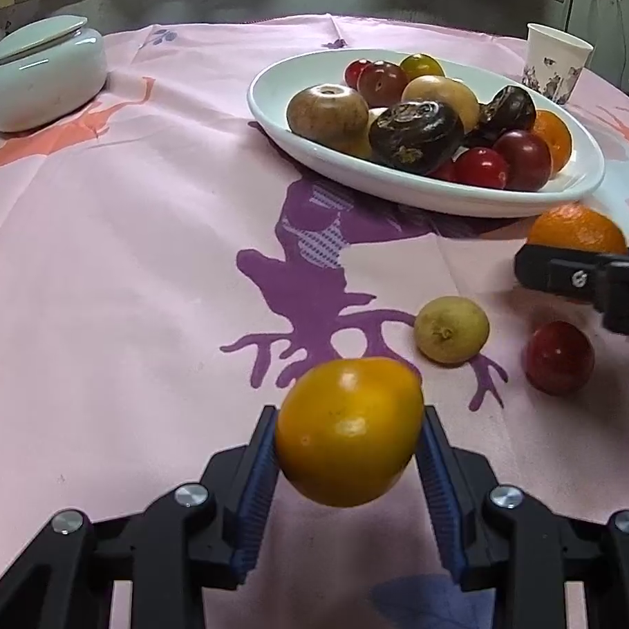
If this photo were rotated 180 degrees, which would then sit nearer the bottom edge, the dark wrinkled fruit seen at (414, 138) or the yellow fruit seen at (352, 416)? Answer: the dark wrinkled fruit
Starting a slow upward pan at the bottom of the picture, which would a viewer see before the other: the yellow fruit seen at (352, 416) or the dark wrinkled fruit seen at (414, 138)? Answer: the yellow fruit
